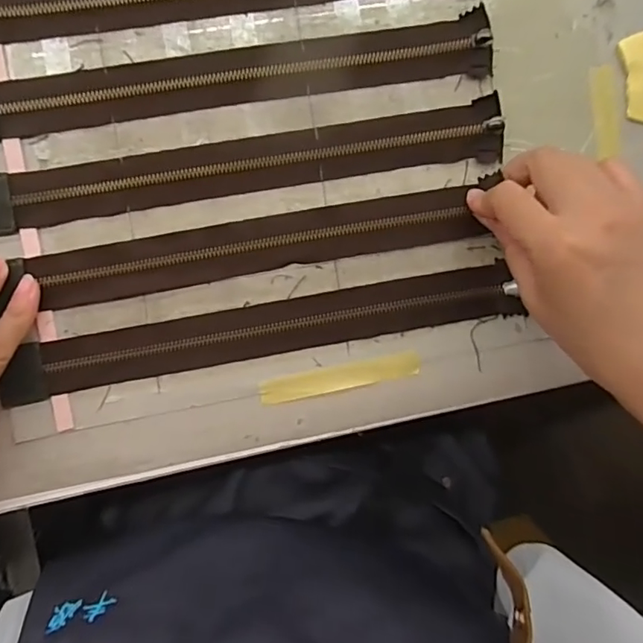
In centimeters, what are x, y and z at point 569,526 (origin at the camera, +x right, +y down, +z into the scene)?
(38.3, 31.3, 88.7)

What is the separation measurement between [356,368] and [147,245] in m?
0.148

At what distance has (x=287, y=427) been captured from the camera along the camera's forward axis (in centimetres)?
33.2

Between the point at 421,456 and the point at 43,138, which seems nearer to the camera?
the point at 43,138

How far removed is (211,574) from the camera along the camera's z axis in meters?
0.294

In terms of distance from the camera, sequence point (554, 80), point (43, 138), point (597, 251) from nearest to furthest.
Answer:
1. point (597, 251)
2. point (43, 138)
3. point (554, 80)

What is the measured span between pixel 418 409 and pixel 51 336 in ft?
0.751

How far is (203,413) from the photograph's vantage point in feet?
1.065

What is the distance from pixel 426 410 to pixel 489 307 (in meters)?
0.076

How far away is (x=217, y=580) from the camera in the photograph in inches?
11.45

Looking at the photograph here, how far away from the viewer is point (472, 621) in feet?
0.937

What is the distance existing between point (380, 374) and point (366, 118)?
6.21 inches

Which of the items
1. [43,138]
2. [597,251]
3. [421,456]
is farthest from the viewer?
[421,456]

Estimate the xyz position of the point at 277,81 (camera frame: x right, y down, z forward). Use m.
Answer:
(-0.027, -0.144, 0.299)

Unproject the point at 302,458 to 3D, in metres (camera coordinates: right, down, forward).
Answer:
(-0.016, 0.105, 0.423)

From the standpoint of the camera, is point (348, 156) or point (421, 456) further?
point (421, 456)

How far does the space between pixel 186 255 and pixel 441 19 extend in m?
0.210

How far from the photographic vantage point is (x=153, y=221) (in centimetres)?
30.3

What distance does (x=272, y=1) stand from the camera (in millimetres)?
290

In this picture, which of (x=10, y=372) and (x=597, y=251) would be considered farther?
(x=10, y=372)

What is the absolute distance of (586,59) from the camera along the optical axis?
0.319m

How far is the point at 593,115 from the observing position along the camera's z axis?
32.6 centimetres

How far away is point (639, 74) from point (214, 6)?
0.859 ft
